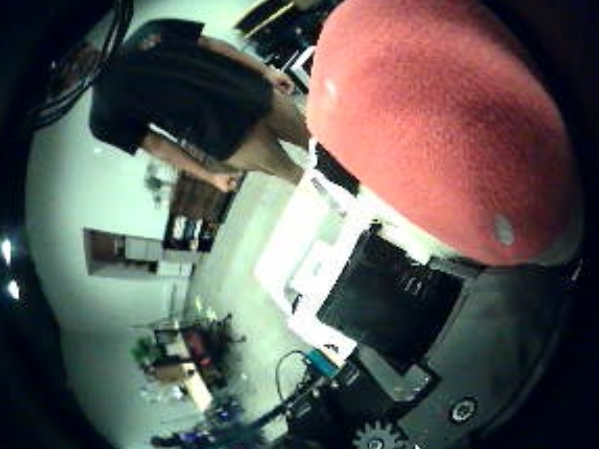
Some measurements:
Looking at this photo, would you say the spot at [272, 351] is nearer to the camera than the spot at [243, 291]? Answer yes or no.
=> Yes
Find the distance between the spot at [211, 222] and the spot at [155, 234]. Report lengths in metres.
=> Just about 0.91 m.
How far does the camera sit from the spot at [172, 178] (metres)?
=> Around 1.62 m.
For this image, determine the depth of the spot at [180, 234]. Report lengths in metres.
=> Depth: 1.88 m.
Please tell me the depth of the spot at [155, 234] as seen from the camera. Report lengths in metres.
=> That's 1.75 m.
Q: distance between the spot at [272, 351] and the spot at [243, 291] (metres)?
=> About 0.78 m, straight-line.
